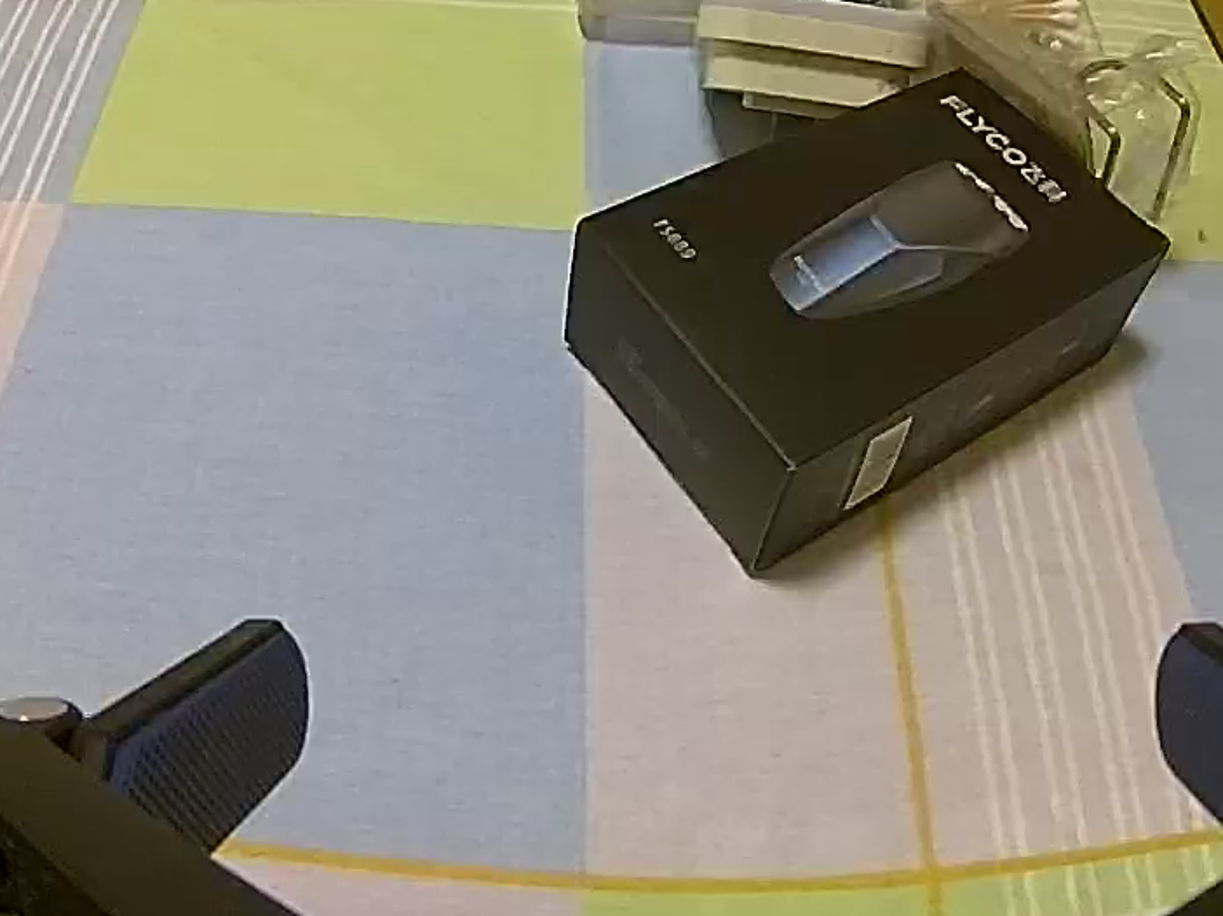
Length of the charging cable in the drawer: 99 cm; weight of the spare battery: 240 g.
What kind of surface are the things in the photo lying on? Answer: They are on a surface covered with a colourful checked and striped cloth.
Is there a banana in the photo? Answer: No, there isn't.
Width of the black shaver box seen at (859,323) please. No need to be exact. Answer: 9 cm
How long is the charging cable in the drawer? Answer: 99 cm
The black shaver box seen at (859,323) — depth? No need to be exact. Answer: 29 cm
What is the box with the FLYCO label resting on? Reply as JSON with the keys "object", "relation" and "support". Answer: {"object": "FLYCO box", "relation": "on", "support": "checked cloth"}
